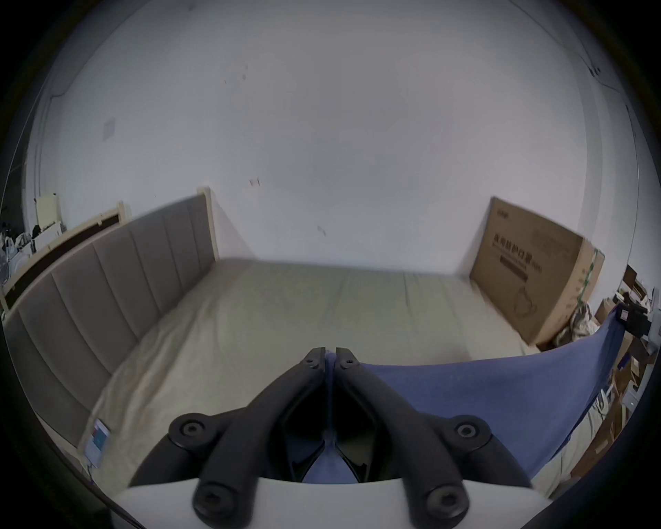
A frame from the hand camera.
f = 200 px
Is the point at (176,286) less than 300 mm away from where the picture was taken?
No

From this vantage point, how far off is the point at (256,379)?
412 mm

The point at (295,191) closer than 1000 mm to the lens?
Yes

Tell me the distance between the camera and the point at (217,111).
647 mm

